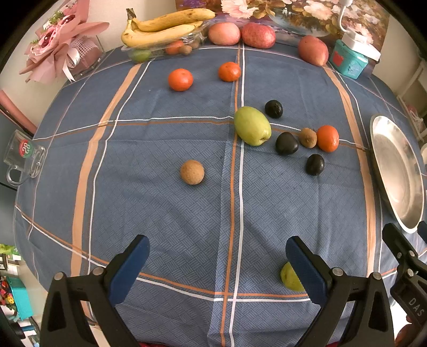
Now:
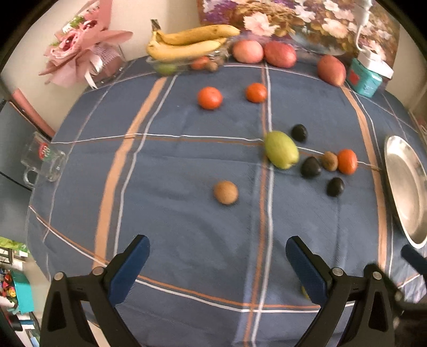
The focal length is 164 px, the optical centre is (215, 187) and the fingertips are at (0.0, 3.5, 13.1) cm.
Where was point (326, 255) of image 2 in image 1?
[308, 238]
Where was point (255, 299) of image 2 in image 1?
[229, 287]
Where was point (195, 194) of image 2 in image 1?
[162, 176]
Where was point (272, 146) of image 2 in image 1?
[242, 122]
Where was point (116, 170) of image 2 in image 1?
[89, 159]
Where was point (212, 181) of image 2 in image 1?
[179, 161]
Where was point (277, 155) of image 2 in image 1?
[247, 131]
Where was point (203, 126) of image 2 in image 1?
[173, 107]
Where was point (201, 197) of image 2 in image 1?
[168, 178]
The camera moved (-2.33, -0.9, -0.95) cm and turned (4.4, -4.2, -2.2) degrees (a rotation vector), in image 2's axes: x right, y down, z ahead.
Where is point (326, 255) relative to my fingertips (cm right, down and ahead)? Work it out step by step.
In image 1: (308, 238)
Lens distortion: too large to triangulate
Depth by eye ≈ 15.2 cm
Right of the camera ≈ 13.4 cm
Down from the camera ≈ 8.2 cm
From the fingertips = (right, down, depth) − fingertips = (13.4, 8.2, 15.2) − (0.0, 3.5, 13.1) = (13.4, 4.7, 2.1) cm
Between the fingers? no
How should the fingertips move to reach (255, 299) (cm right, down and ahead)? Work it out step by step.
In image 1: (229, 287)
Lens distortion: too large to triangulate
Depth by eye ≈ 14.5 cm
Right of the camera ≈ 4.4 cm
Down from the camera ≈ 12.3 cm
From the fingertips = (right, down, depth) − fingertips = (4.4, 12.3, 14.5) − (0.0, 3.5, 13.1) = (4.4, 8.8, 1.4) cm
Between the fingers? no
